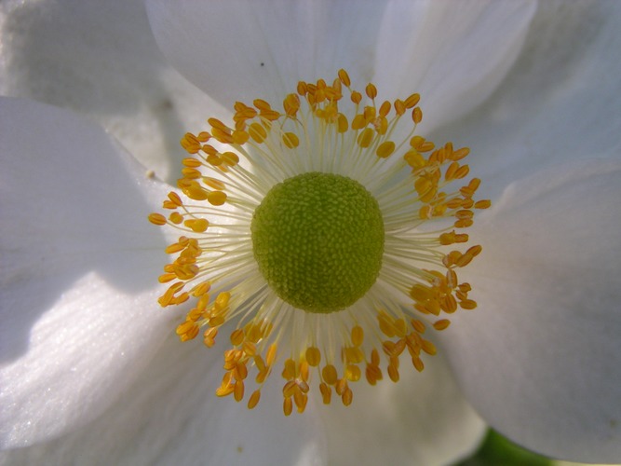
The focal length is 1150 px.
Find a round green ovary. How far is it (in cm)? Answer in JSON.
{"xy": [318, 241], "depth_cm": 6.2}
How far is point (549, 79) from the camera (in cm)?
6.8
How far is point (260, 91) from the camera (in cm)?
6.7
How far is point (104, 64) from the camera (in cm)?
6.9
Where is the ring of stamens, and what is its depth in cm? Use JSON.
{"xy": [403, 260], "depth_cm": 6.8}
